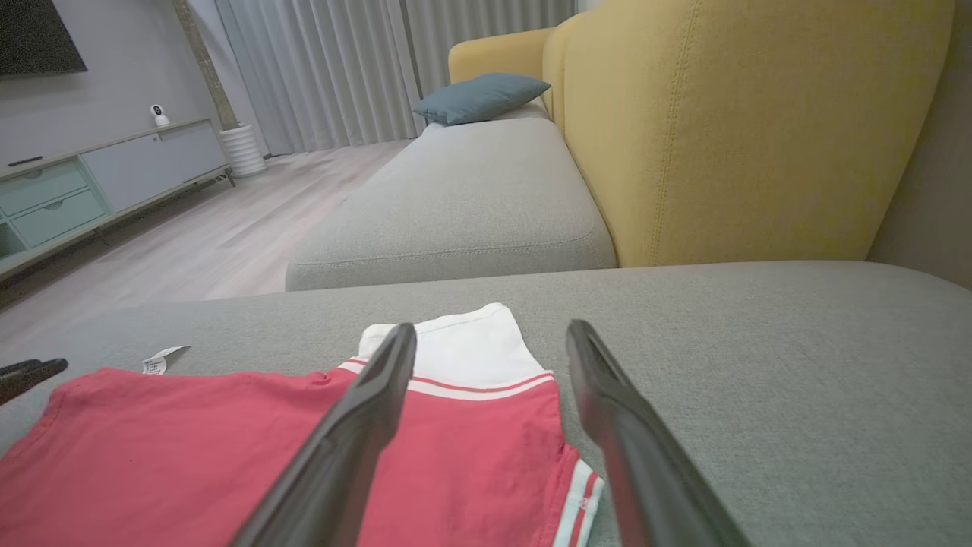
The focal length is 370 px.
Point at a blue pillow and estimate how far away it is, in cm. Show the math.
Location: (471, 101)
Endpoints: (424, 116), (539, 80)
Size in pixels = sqrt((539 - 424)^2 + (116 - 80)^2) = 121 px
True size: about 52.4 cm
Distance from the camera = focal length * true size / size in pixels = 370 * 52.4 / 121 = 160.2 cm
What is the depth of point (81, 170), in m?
1.776
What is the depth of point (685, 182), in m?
0.445
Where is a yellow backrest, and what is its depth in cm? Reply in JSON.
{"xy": [744, 103], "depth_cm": 38.4}
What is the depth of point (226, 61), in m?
3.174
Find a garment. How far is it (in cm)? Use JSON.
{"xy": [149, 458], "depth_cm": 24.4}
